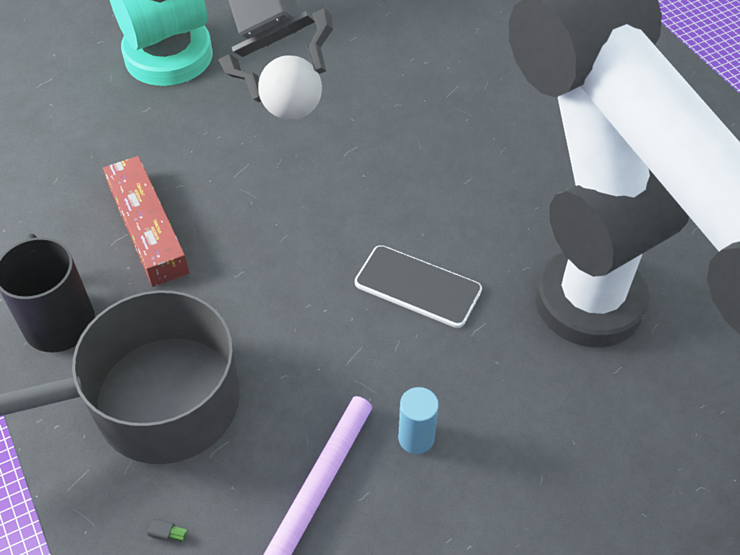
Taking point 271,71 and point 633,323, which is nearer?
point 271,71

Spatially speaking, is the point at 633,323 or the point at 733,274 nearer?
the point at 733,274

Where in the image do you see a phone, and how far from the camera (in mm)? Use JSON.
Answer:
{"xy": [419, 286], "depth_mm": 1172}

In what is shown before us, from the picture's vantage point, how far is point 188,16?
134.0 centimetres

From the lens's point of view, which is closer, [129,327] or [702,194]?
[702,194]

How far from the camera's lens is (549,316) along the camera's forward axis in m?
1.13

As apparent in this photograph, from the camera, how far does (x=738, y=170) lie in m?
0.85

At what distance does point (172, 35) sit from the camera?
136.3 cm

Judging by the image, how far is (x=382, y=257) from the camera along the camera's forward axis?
120.0cm

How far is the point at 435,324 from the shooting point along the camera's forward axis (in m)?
1.15

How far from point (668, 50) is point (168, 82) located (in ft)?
2.50

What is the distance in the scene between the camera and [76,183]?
1285 mm

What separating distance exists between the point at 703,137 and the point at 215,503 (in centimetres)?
61.6

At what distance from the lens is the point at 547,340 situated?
1.14m

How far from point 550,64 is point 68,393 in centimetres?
59.5

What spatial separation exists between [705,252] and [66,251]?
0.79m

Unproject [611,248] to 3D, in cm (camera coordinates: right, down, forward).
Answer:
(24.9, -3.0, 97.3)

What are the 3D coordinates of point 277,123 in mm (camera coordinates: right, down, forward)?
(-133, -222, 1355)

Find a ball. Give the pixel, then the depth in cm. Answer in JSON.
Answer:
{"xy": [290, 87], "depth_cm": 96.5}
